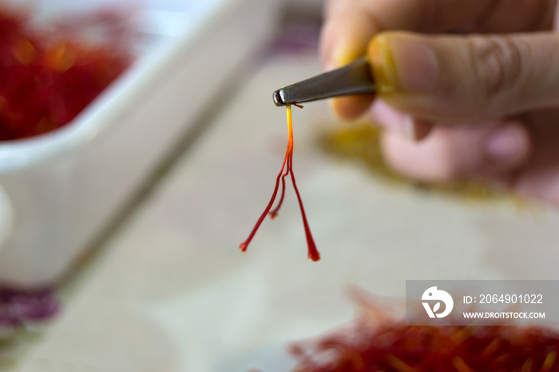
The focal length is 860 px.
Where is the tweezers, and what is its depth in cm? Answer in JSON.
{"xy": [330, 85], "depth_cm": 19.4}
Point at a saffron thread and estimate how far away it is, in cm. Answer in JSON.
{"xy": [280, 202], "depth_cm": 19.5}
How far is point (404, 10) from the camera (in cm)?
25.8
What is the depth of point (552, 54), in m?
0.228
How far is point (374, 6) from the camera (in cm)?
25.4
